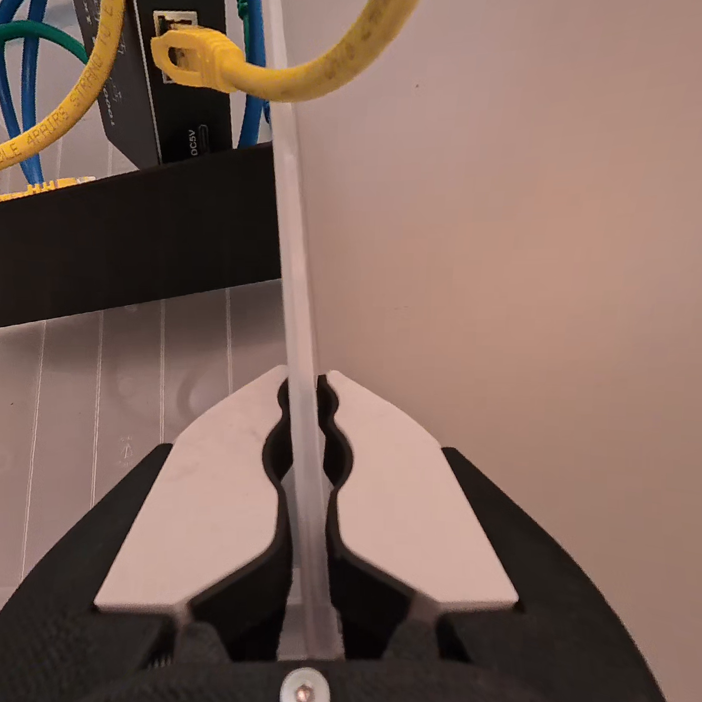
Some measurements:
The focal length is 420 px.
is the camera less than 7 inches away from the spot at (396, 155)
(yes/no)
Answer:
No
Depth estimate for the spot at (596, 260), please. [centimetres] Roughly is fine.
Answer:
20 centimetres
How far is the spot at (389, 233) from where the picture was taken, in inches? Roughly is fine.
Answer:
8 inches
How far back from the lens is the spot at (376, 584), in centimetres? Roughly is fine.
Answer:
6 centimetres
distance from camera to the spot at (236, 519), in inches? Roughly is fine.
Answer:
3 inches
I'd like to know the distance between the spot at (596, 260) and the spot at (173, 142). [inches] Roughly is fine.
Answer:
7 inches
